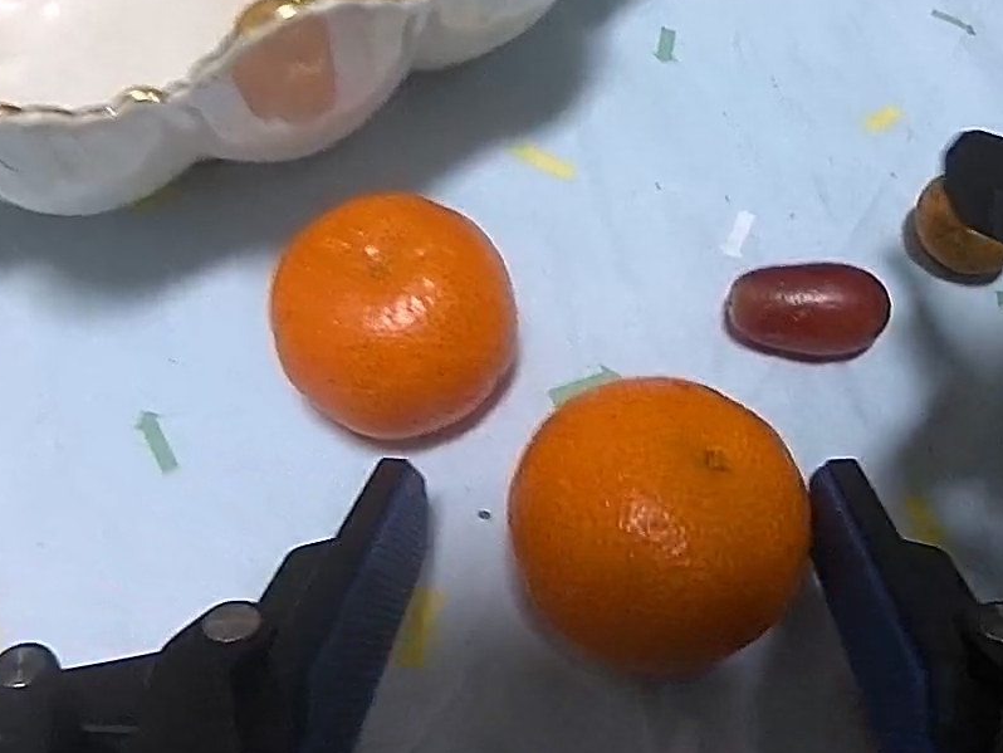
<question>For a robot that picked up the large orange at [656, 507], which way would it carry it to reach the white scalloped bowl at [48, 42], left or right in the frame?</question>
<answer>left</answer>
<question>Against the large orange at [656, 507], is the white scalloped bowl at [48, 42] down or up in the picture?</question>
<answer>up</answer>
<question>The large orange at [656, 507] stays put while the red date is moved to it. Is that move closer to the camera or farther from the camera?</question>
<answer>closer</answer>
